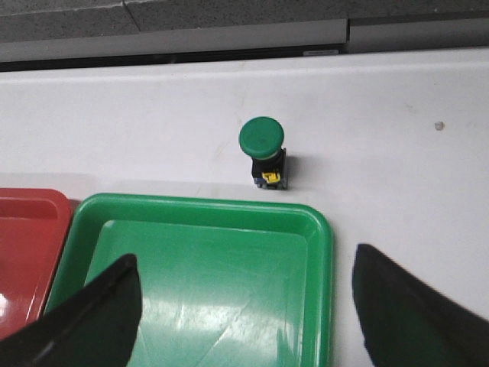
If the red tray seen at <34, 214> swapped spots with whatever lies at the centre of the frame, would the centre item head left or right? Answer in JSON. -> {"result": "left"}
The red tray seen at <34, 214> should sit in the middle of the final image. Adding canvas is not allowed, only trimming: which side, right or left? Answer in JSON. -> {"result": "right"}
